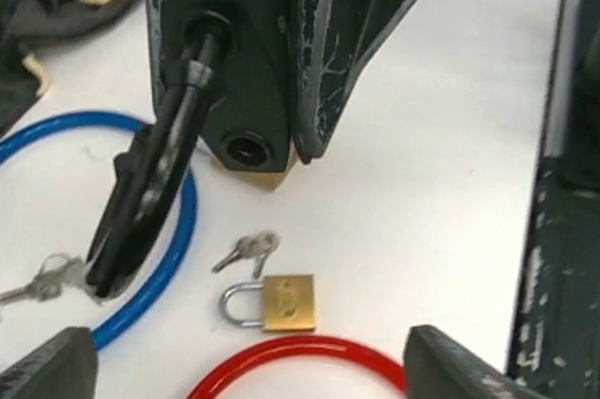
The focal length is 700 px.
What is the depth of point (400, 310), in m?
0.425
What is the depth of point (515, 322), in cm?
41.9
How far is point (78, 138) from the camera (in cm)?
51.3
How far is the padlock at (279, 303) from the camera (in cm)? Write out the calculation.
Physical size ~ 5.8 cm
Edge pixels: (220, 303), (314, 303)
Size in the image = 314 - 220 = 94 px
Distance from the camera = focal length * physical size / size in the image = 700 * 5.8 / 94 = 43.2 cm
